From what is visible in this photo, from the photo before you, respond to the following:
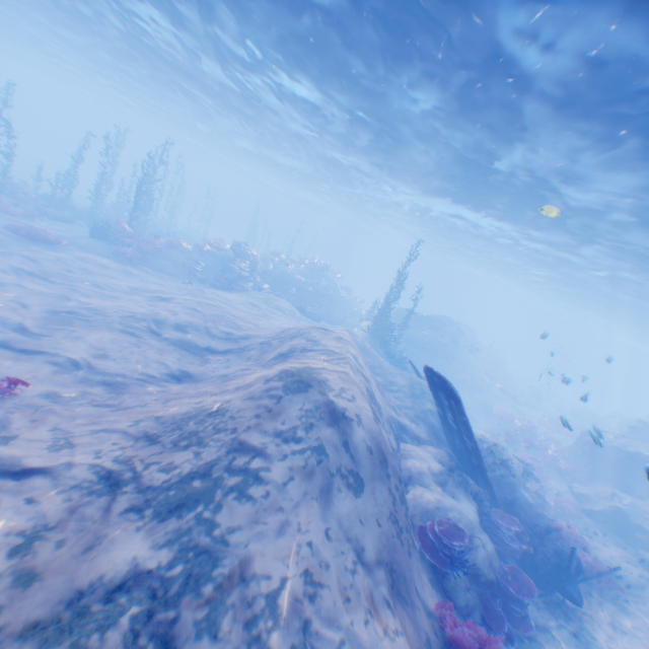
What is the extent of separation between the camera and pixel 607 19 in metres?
7.08

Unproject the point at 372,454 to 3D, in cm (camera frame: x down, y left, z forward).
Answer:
(248, -92, 618)

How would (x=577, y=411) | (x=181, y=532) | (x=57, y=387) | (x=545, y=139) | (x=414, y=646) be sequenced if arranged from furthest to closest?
(x=577, y=411), (x=545, y=139), (x=57, y=387), (x=414, y=646), (x=181, y=532)

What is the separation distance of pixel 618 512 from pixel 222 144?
50.1 metres

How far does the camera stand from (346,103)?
16234 mm

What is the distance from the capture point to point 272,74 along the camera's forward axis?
655 inches

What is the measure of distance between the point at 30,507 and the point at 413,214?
35089 millimetres

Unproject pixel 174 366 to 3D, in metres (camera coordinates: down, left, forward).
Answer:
(1.31, 4.67, 10.13)

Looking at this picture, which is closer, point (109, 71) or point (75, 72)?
point (109, 71)

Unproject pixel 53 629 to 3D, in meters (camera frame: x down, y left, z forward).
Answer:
(2.77, 2.47, 2.95)

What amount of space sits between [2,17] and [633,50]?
46.5m

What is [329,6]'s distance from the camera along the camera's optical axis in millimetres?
10305

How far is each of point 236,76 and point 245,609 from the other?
23.7 m

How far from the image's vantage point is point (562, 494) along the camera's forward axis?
17672mm

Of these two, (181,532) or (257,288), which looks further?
(257,288)

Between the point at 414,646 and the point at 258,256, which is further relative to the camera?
the point at 258,256

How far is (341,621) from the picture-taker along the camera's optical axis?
156 inches

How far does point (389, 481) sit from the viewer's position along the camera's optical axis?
6258 mm

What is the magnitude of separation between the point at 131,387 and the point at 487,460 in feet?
41.9

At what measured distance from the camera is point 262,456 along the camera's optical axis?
5.02m

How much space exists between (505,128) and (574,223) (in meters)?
9.38

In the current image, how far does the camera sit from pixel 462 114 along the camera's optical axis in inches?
503

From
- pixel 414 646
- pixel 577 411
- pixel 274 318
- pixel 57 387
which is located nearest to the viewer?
pixel 414 646
